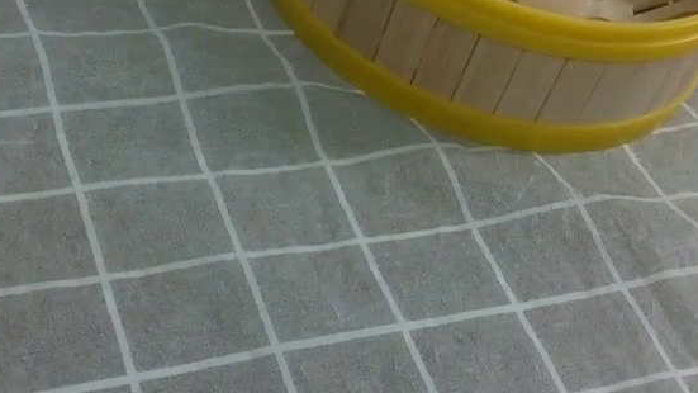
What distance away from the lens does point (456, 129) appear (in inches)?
19.23

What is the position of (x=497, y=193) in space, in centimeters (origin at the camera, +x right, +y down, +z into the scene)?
(6.2, -0.1, 47.6)

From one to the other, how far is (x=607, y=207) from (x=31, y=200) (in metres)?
0.241

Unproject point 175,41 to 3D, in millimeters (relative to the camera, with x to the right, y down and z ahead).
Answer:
(-74, -66, 483)

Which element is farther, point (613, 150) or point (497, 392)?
point (613, 150)

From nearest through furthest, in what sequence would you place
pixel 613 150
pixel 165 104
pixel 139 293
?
pixel 139 293 → pixel 165 104 → pixel 613 150

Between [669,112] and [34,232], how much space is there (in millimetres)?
300

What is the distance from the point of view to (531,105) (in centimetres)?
47.5

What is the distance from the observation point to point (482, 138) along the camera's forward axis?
1.612 feet

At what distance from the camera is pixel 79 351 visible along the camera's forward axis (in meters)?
0.367

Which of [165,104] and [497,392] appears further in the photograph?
[165,104]

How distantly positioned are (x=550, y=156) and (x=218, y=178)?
0.156 m

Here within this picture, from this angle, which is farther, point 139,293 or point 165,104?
point 165,104

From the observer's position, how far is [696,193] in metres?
0.523

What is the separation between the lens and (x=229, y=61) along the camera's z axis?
19.04 inches

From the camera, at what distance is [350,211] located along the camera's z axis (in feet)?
1.463

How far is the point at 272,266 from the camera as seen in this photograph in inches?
16.31

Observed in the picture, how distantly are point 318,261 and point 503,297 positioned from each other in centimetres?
7.3

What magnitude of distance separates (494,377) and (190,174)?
0.136 m

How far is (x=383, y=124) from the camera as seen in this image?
48.5cm

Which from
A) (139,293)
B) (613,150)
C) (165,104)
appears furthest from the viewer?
(613,150)

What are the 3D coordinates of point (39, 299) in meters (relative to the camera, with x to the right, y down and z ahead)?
(-0.101, 0.034, 0.375)

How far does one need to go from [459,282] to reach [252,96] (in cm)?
11.6
